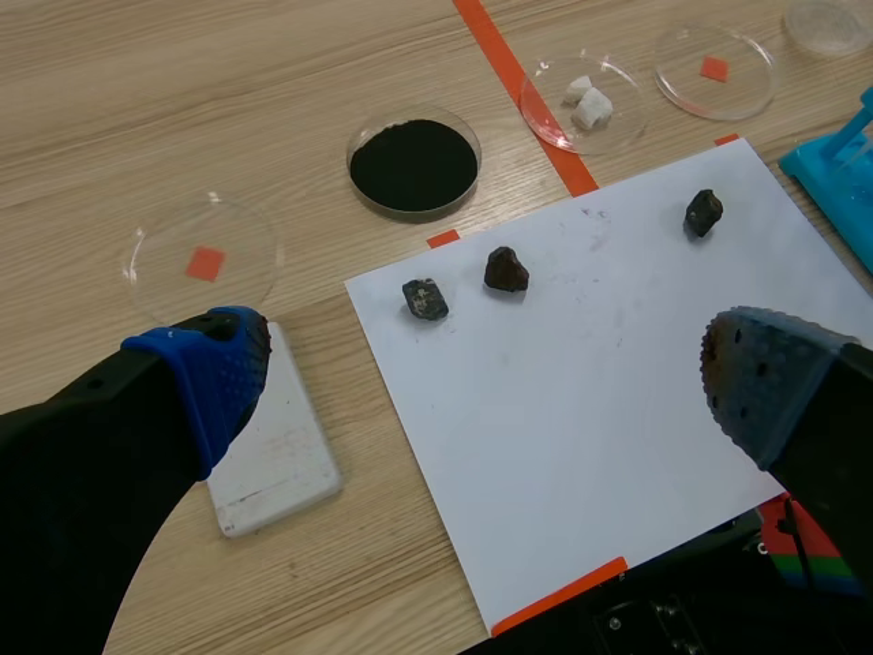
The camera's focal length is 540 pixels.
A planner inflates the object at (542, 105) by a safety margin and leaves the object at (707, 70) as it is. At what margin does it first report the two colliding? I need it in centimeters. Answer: approximately 2 cm
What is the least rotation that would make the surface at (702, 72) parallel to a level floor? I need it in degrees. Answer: approximately 0 deg
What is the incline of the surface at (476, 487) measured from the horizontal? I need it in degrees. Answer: approximately 2 deg
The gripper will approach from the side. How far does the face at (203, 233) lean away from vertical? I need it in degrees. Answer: approximately 90 deg
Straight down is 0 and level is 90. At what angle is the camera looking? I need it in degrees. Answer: approximately 23 deg
